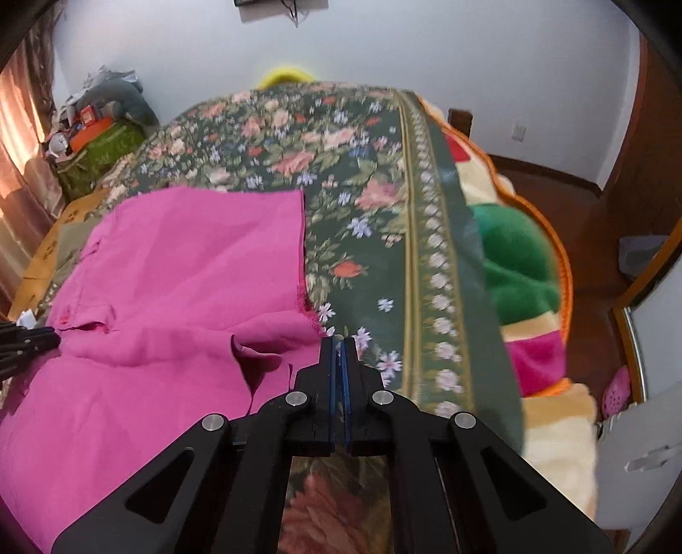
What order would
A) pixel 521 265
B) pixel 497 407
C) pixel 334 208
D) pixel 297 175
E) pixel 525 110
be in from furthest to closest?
pixel 525 110 → pixel 297 175 → pixel 334 208 → pixel 521 265 → pixel 497 407

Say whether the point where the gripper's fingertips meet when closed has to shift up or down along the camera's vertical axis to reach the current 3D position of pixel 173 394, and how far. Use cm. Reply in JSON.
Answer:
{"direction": "down", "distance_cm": 3.8}

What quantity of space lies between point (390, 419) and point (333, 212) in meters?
0.226

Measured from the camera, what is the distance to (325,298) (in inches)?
7.21

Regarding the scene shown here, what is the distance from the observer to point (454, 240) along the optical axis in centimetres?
18.8

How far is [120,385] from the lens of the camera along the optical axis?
0.472 ft

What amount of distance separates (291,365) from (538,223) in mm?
243

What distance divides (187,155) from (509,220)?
58.6 cm

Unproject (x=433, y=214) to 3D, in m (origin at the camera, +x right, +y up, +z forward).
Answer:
(0.086, 0.059, 0.210)

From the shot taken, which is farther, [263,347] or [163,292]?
[163,292]

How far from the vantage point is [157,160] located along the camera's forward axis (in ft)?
1.529

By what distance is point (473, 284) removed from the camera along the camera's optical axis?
0.537 feet

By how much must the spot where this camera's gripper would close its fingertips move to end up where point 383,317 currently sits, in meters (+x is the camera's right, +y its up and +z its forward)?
(0.030, 0.015, 0.031)

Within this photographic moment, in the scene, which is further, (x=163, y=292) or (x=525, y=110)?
(x=525, y=110)

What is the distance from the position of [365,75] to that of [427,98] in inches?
13.04

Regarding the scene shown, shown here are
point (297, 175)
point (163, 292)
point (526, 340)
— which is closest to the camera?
point (526, 340)

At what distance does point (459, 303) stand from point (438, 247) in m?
0.051

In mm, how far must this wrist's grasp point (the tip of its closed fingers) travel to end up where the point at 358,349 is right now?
26

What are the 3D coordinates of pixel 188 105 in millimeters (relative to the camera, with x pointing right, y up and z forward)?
(-831, 1021, 1088)

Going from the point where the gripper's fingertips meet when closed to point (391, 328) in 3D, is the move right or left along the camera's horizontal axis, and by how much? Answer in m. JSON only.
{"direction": "right", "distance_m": 0.034}

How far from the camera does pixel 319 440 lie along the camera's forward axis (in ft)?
0.210

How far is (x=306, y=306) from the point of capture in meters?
0.183

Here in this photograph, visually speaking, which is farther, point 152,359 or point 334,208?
point 334,208

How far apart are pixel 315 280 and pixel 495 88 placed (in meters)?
1.473

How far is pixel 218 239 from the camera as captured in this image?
24.4 centimetres

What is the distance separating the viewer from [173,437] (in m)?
0.122

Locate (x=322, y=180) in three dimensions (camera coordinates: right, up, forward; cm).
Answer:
(-1.3, 12.5, 30.4)
